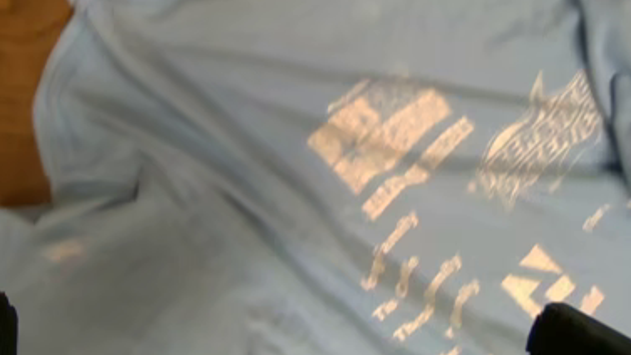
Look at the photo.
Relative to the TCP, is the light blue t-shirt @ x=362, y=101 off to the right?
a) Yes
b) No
a
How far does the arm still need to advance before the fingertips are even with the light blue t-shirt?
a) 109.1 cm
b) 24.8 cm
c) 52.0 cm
b
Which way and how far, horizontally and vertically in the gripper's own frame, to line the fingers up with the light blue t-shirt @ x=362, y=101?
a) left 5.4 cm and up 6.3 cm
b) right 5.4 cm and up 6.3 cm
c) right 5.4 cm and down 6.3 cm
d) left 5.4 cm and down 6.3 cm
c
